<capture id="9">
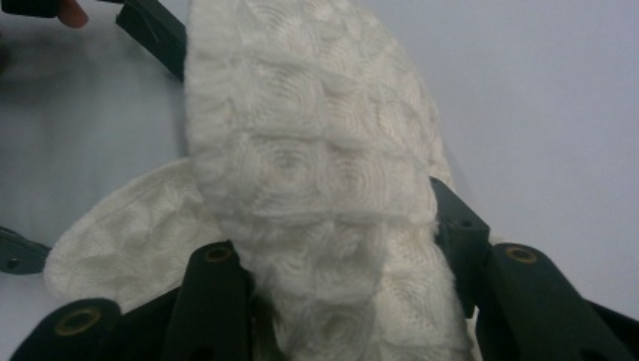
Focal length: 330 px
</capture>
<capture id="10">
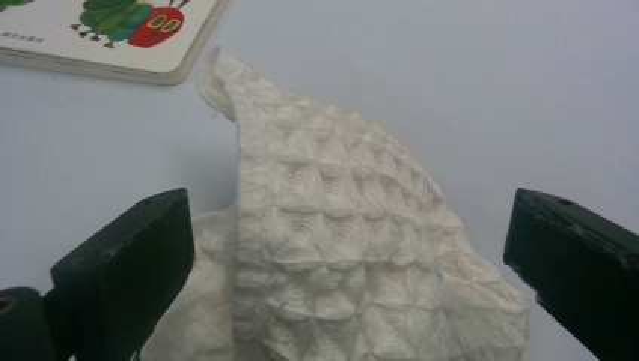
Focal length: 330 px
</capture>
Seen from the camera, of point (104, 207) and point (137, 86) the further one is point (137, 86).
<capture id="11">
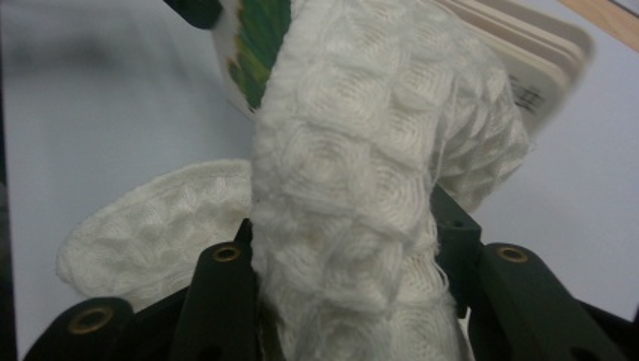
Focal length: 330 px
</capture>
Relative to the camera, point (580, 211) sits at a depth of 21 centimeters.
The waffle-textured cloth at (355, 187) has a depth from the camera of 6 centimeters.
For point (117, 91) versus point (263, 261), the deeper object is point (117, 91).
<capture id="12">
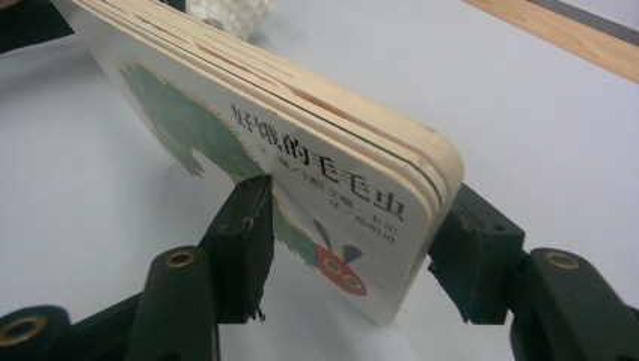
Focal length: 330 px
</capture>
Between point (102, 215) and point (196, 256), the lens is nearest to point (196, 256).
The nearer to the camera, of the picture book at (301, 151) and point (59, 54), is the picture book at (301, 151).
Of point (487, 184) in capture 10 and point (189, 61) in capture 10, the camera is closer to point (487, 184) in capture 10.
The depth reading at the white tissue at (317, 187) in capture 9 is 6 centimeters.
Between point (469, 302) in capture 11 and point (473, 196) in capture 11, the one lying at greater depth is point (473, 196) in capture 11.
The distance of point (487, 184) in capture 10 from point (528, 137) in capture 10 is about 4 centimeters.
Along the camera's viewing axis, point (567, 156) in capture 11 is 23 centimeters out.
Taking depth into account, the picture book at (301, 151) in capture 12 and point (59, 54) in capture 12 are 40 centimeters apart.
